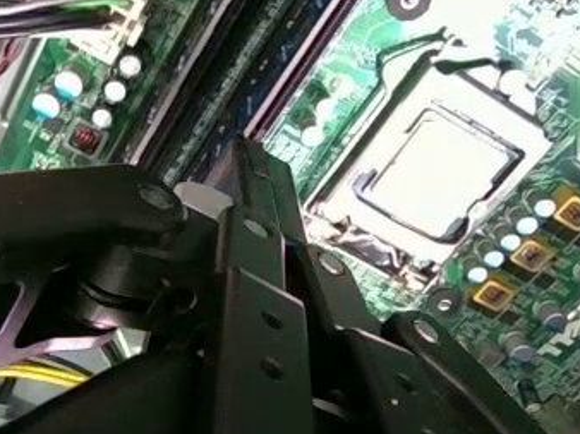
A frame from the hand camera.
**Question:** narrower than 0.15m, the processor socket?
**Answer:** Yes.

**Question:** Give me the range from the camera to the processor socket.
**Answer:** Roughly 0.202m.

